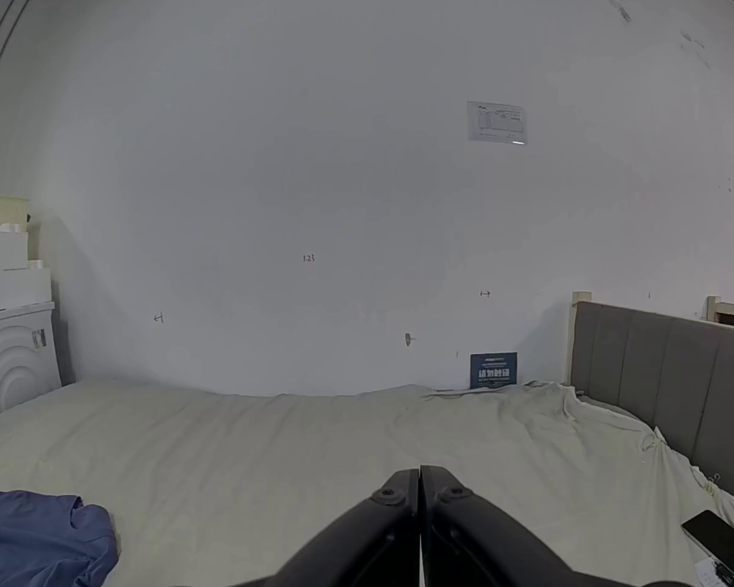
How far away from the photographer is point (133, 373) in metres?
1.29

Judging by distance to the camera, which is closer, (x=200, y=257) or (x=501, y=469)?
(x=501, y=469)

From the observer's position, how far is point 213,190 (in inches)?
48.31

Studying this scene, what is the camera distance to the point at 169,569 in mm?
352

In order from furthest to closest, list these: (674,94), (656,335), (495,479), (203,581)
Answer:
(674,94) → (656,335) → (495,479) → (203,581)

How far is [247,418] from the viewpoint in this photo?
0.94 meters

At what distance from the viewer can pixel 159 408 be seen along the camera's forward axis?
3.217ft

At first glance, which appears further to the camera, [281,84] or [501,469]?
[281,84]

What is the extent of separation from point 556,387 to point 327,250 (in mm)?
918

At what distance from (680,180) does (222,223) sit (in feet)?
6.37

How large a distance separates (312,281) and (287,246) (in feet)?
0.51

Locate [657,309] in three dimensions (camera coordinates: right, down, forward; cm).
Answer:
(121.9, 4.7, 111.7)

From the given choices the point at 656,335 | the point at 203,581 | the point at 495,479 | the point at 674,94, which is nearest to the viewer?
the point at 203,581

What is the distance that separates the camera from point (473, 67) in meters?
1.13

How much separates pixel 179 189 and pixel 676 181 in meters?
2.11

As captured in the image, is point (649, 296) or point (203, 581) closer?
point (203, 581)

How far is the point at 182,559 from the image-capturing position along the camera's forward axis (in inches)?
14.92

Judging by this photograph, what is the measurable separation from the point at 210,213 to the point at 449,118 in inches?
37.14

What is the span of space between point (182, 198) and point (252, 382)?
0.76 meters

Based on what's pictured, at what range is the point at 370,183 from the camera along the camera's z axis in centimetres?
118.6

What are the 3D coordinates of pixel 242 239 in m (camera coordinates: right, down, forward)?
(-0.457, -0.197, 1.227)

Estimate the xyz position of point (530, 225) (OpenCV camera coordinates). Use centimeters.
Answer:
(58.1, -25.5, 115.2)

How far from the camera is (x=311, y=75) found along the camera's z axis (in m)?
1.18
